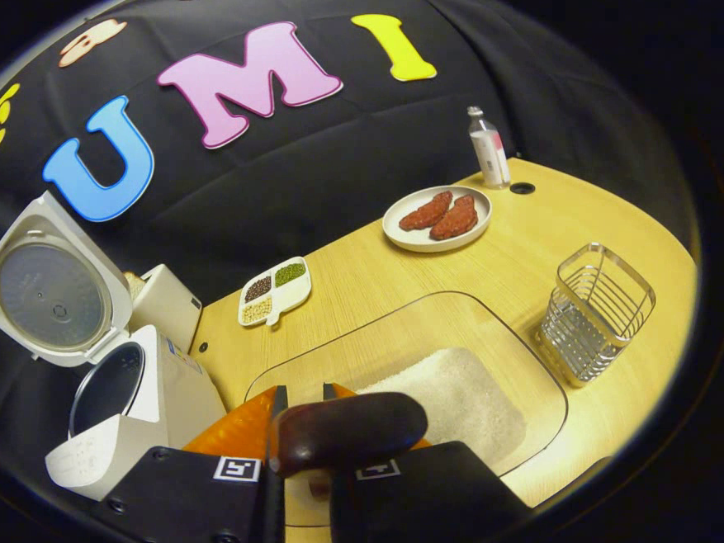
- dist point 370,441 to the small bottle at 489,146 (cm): 53.6
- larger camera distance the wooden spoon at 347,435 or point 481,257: point 481,257
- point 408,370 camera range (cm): 24.6
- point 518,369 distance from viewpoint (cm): 21.0
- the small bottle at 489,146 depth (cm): 41.2
